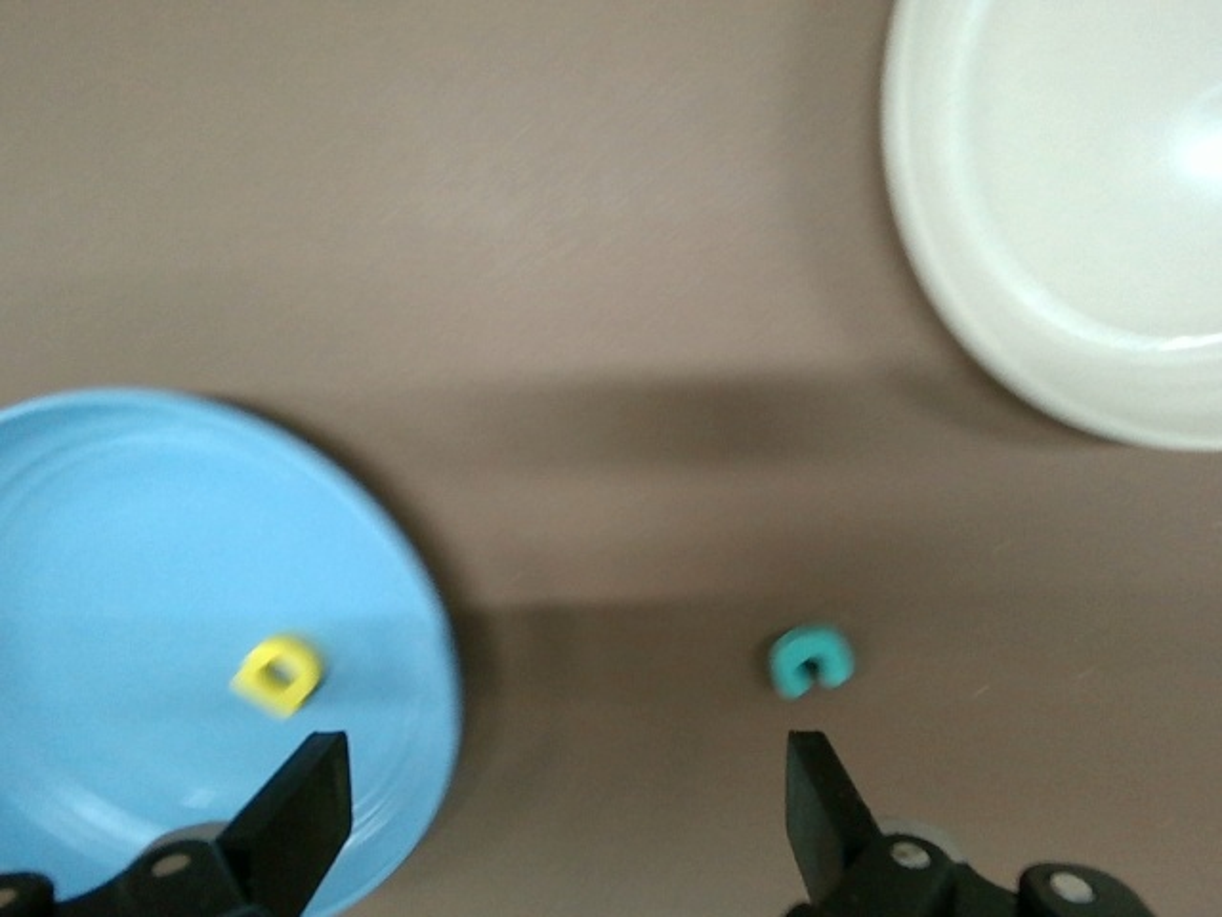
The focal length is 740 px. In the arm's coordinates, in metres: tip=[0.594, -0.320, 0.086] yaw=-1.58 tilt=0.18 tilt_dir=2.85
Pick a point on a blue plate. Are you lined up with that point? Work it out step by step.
Blue plate: pixel (155, 575)
Where the gripper would land: (599, 581)
Offset right in the picture ≈ -0.153 m
Offset up in the picture ≈ 0.005 m
Picture right, in the arm's axes = (cos(yaw), sin(yaw)) = (cos(-1.58), sin(-1.58)) = (-0.009, -1.000)
Picture up, in the arm's axes = (-sin(yaw), cos(yaw)) = (1.000, -0.009)
Move = offset right · picture right + offset up · picture up = -0.153 · (-0.009, -1.000) + 0.005 · (1.000, -0.009) = (0.006, 0.153) m
Target = tip + move = (0.594, -0.320) + (0.006, 0.153) = (0.600, -0.167) m
Length of the move = √(0.006² + 0.153²) = 0.153 m
Lined up (within 0.02 m)? 0.153 ≥ 0.02, so no
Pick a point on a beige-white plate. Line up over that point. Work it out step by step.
Beige-white plate: pixel (1070, 230)
Where the gripper would land: (599, 581)
Offset right in the picture ≈ 0.141 m
Offset up in the picture ≈ 0.112 m
Picture right, in the arm's axes = (cos(yaw), sin(yaw)) = (cos(-1.58), sin(-1.58)) = (-0.009, -1.000)
Picture up, in the arm's axes = (-sin(yaw), cos(yaw)) = (1.000, -0.009)
Move = offset right · picture right + offset up · picture up = 0.141 · (-0.009, -1.000) + 0.112 · (1.000, -0.009) = (0.111, -0.142) m
Target = tip + move = (0.594, -0.320) + (0.111, -0.142) = (0.705, -0.462) m
Length of the move = √(0.111² + (-0.142)²) = 0.180 m
Lined up to begin with (within 0.02 m)? 0.180 ≥ 0.02, so no
